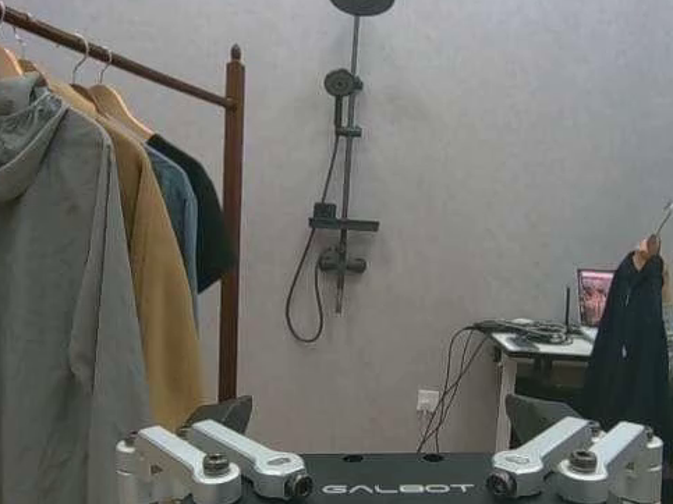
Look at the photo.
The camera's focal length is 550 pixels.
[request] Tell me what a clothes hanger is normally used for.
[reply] It is used for hanging up clothes so they stay neat and don't crease.
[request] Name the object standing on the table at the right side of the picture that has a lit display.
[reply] It is a screen, which looks like a laptop or monitor, showing a pinkish image.
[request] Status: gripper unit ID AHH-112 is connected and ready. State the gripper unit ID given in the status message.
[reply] AHH-112
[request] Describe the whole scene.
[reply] Clothes hang from a wooden rack on the left, and a black shower set is mounted on a plain grey wall in the middle. On the right there is a white table with cables and a lit screen, with a dark garment hanging in front of it. Silver and black robot gripper parts are visible along the bottom edge.
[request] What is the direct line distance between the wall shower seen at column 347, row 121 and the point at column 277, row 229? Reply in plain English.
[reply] I get 0.51m.
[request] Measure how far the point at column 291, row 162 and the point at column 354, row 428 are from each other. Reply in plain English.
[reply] Looks like 1.14m.
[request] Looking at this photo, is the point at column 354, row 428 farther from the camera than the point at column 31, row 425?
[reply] yes
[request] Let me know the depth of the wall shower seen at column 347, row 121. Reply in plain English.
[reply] About 2.18m from the camera.
